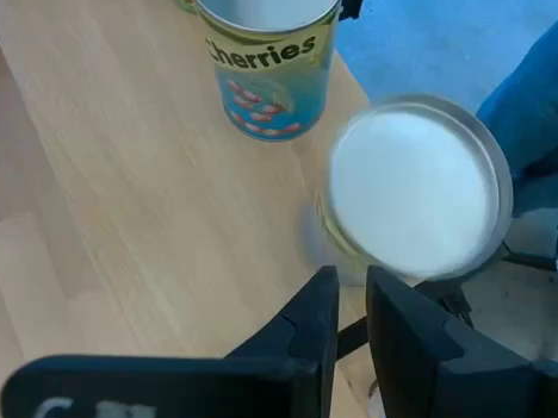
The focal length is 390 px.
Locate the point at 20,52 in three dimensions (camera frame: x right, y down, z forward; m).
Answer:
(-0.170, -0.103, 0.271)

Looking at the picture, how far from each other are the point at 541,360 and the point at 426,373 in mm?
1295

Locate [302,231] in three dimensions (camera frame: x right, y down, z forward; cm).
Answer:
(1.4, 1.4, 23.0)

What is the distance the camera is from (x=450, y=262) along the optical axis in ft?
0.44

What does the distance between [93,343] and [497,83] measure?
4.869 ft

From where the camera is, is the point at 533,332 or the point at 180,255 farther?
the point at 533,332

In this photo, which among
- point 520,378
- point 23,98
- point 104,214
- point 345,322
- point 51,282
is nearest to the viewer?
point 520,378

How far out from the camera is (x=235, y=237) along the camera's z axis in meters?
0.23

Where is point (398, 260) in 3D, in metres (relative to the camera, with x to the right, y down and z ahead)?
(0.042, 0.018, 0.132)

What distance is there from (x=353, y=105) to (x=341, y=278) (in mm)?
115

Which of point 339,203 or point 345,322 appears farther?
point 345,322

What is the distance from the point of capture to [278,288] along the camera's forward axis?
0.22m

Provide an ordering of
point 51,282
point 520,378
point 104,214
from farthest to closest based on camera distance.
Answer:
point 51,282 → point 104,214 → point 520,378

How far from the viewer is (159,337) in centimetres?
21.4

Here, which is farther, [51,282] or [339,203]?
[51,282]

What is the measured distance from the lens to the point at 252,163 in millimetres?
244

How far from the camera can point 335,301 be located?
0.264ft

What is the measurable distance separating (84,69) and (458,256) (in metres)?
0.26

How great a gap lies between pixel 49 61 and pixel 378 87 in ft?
4.01

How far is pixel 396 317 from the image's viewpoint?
7.4 cm

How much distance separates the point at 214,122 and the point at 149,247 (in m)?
0.09

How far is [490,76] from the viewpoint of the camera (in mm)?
1342

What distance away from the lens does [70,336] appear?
0.36m
